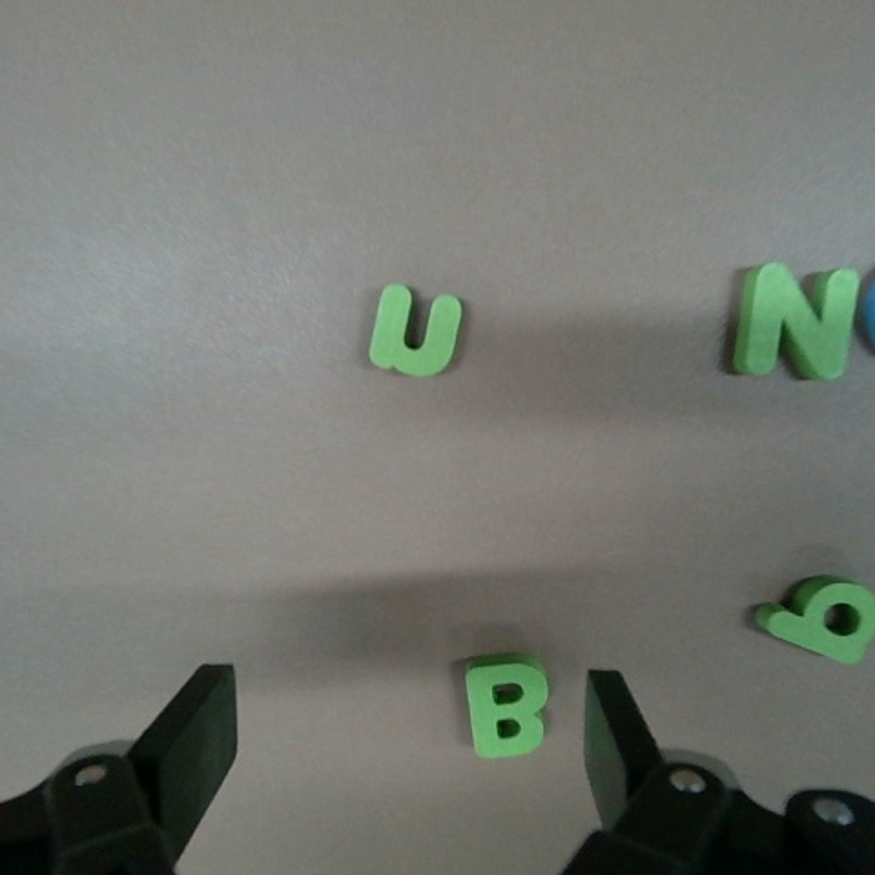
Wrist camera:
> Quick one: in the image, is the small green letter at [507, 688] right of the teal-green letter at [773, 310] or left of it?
Left
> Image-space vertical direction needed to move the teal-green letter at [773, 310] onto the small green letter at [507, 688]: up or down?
Down
